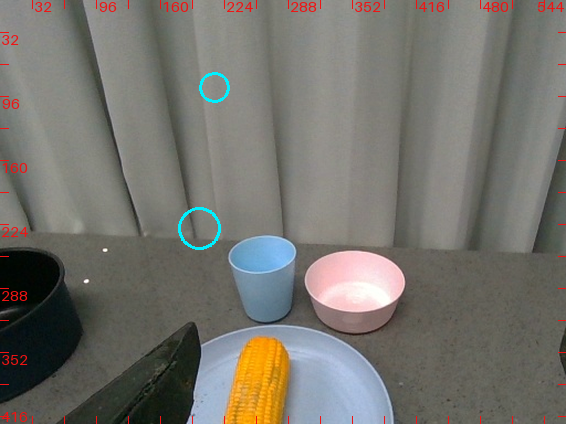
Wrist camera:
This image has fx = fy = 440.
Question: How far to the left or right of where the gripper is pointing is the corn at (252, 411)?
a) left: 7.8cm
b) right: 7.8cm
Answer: a

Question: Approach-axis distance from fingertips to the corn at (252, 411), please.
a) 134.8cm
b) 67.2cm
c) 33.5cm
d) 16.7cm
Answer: d

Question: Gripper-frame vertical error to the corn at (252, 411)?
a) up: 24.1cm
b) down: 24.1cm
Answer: b

